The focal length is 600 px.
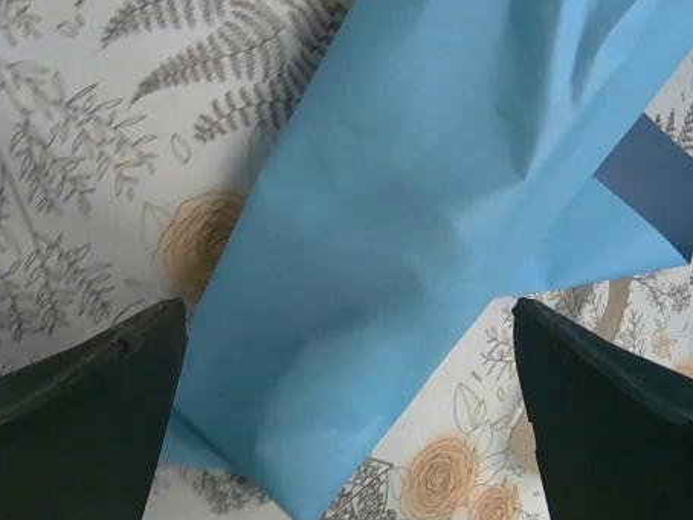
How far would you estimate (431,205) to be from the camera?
0.562 ft

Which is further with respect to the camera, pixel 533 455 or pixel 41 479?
pixel 533 455

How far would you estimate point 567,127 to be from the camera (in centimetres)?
16.5

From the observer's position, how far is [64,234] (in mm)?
179

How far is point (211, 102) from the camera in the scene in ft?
0.631

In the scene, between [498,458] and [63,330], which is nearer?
[63,330]

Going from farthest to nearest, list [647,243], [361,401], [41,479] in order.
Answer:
1. [647,243]
2. [361,401]
3. [41,479]

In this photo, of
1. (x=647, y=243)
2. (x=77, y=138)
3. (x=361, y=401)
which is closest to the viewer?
(x=77, y=138)

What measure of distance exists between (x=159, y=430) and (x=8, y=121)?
0.328 feet

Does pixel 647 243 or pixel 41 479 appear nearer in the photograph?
pixel 41 479

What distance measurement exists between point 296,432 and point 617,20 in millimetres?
151

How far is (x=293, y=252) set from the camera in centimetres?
17.8

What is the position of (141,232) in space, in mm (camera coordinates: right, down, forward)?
(-65, -9, 189)

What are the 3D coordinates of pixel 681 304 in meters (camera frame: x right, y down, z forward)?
(0.189, 0.025, 0.335)

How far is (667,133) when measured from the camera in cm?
30.5

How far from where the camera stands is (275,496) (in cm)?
19.1

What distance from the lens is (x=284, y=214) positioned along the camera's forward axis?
18.0cm

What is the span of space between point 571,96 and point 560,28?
0.019 metres

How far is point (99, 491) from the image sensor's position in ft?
0.336

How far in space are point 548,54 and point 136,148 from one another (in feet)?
0.407

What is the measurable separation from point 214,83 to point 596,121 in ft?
0.393

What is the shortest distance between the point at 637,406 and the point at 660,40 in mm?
138

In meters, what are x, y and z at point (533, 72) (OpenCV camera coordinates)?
(0.052, -0.052, 0.163)
